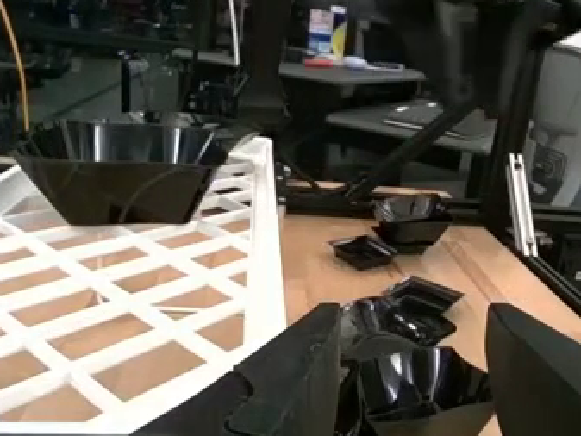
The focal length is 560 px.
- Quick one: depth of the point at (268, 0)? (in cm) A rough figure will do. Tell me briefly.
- The point at (268, 0) lies at roughly 64 cm from the camera.
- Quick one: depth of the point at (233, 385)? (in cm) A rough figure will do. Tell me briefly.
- The point at (233, 385) lies at roughly 7 cm from the camera.
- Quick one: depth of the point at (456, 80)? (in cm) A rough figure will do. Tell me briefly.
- The point at (456, 80) lies at roughly 31 cm from the camera.
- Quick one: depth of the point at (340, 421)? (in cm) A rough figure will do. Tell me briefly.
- The point at (340, 421) lies at roughly 29 cm from the camera.
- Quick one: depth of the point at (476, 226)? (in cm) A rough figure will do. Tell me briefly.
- The point at (476, 226) lies at roughly 80 cm from the camera.
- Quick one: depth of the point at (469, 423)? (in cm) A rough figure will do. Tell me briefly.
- The point at (469, 423) lies at roughly 30 cm from the camera.
